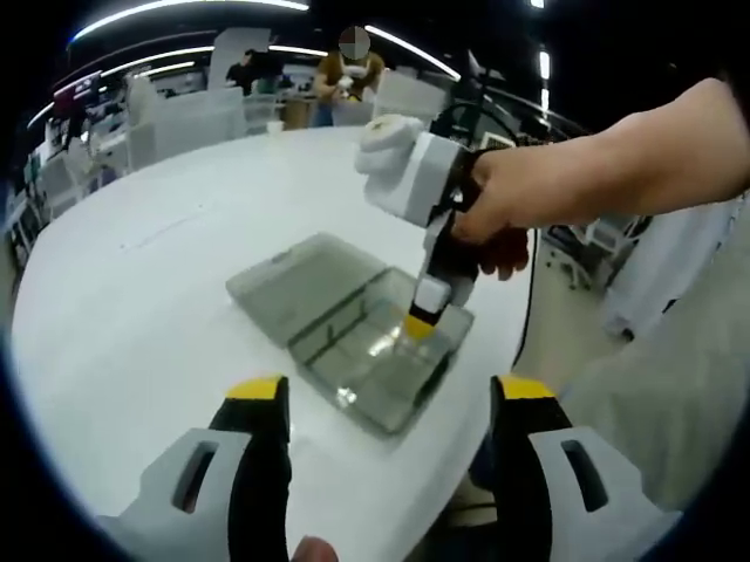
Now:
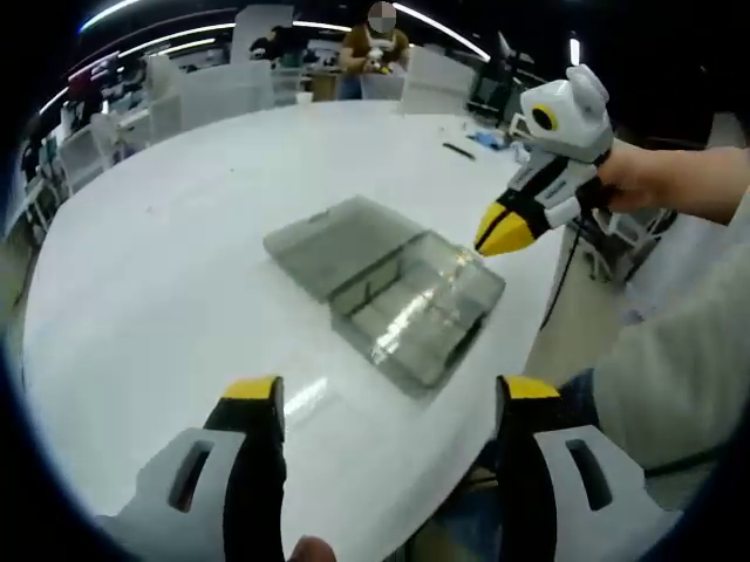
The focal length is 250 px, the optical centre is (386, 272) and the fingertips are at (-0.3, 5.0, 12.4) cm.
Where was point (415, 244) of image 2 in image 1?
[378, 282]
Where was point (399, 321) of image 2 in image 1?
[364, 362]
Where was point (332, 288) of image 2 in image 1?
[295, 332]
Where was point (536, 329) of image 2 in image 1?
[510, 361]
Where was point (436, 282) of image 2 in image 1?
[401, 320]
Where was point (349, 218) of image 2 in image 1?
[312, 256]
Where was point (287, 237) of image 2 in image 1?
[250, 279]
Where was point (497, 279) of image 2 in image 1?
[465, 313]
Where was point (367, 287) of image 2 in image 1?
[330, 329]
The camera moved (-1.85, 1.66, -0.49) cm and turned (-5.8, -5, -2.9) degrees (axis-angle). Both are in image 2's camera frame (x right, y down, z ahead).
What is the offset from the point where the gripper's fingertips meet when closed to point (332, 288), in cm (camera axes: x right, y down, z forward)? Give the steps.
Match in image 1: (295, 332)
Lens distortion: too large to triangulate
Depth by eye ≈ 23.7 cm
Right of the camera = (x − centre x) × depth ÷ focal length = (332 − 386) × 23.7 ÷ 250 = -5.1 cm
Down from the camera = (y − centre y) × depth ÷ focal length = (288 − 272) × 23.7 ÷ 250 = 1.5 cm
From the fingertips = (right, down, depth) − fingertips = (-5.1, 1.5, 23.7) − (-0.3, 5.0, 12.4) = (-4.8, -3.5, 11.3) cm
Between the fingers? no
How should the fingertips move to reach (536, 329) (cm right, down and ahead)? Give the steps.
Match in image 1: (510, 361)
Lens distortion: too large to triangulate
Depth by eye ≈ 28.4 cm
Right of the camera ≈ 20.1 cm
Down from the camera ≈ 7.7 cm
From the fingertips = (right, down, depth) − fingertips = (20.1, 7.7, 28.4) − (-0.3, 5.0, 12.4) = (20.4, 2.7, 16.0) cm
Between the fingers? no
